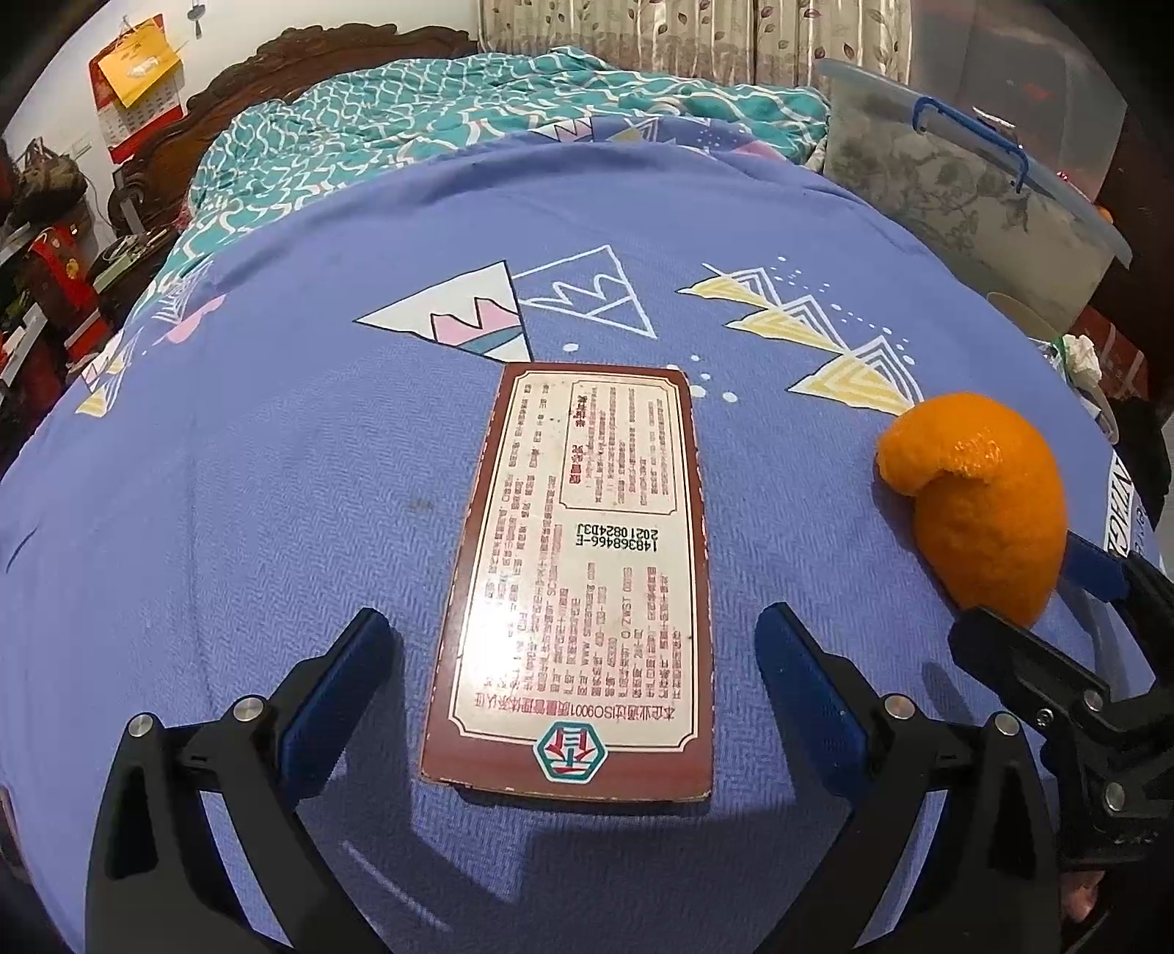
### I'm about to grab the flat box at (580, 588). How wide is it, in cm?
5.7

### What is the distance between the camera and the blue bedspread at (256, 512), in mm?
139

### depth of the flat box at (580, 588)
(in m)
0.096

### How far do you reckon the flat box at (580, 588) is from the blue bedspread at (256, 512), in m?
0.130

